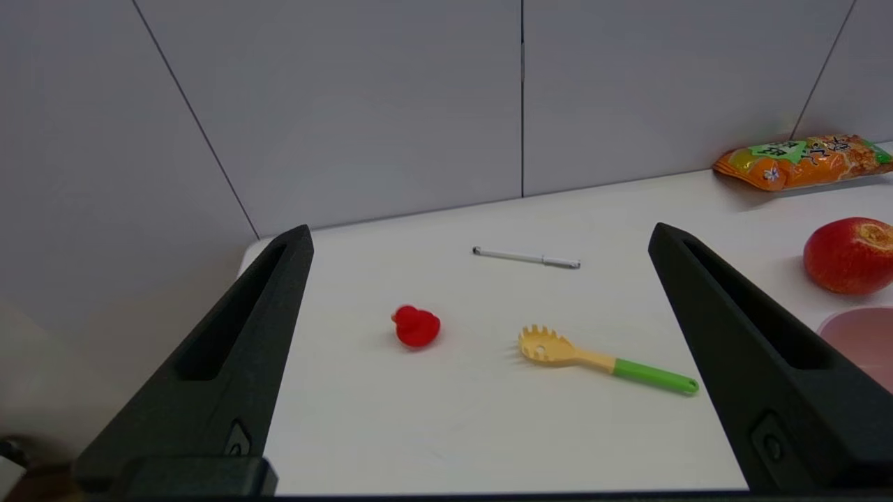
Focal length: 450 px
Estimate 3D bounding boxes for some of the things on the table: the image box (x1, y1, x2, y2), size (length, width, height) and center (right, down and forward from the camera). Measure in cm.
red rubber duck: [391, 305, 440, 349]; [4.6, 3.1, 4.2]; [-3.1, 8.6, 49.5] cm

